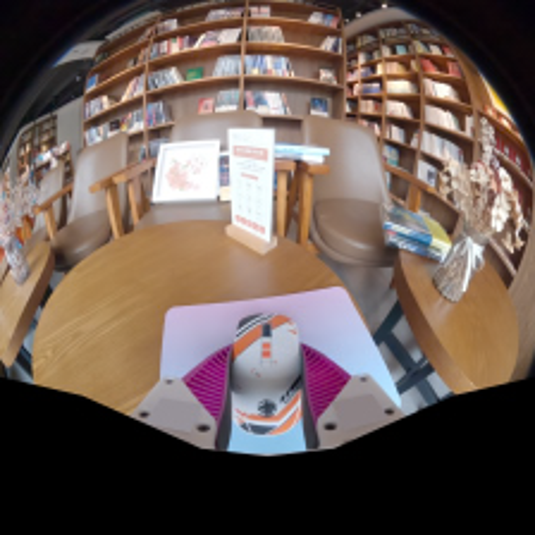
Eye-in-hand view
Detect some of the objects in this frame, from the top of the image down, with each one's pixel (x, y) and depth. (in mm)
book: [206, 106]; 1403 mm
book: [318, 106]; 1370 mm
brown leather chair: [211, 125]; 772 mm
white menu sign: [251, 151]; 291 mm
white framed picture: [182, 170]; 773 mm
brown leather chair: [345, 218]; 729 mm
book: [409, 225]; 415 mm

